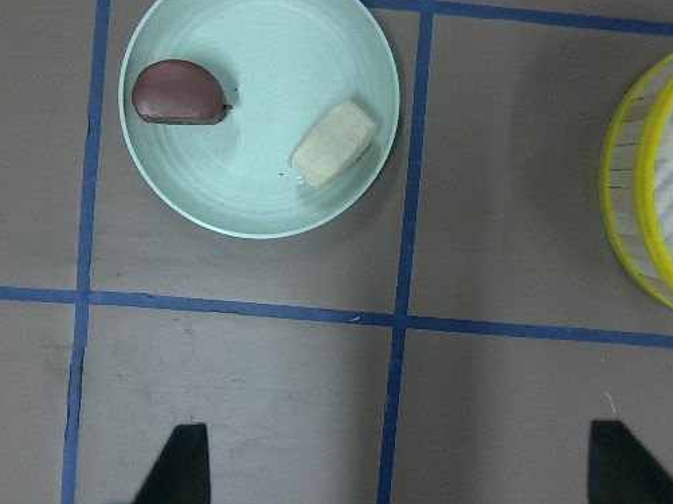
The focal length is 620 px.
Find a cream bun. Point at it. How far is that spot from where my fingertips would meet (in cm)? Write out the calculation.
Where the fingertips would meet: at (394, 436), depth ≈ 16.0 cm
Cream bun: at (333, 143), depth ≈ 42.4 cm
Ahead = object depth − fingertip depth = 42.4 − 16.0 = 26.4 cm
Right of the fingertips ≈ -2.2 cm
Down from the fingertips ≈ -10.4 cm
Straight-line distance = √(ahead² + right² + down²) = √(26.4² + (-2.2)² + (-10.4)²) = 28.5 cm
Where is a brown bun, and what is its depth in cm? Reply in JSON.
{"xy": [182, 94], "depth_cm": 42.7}
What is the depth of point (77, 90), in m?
0.46
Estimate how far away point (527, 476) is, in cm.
48.2
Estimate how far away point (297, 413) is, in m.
0.48
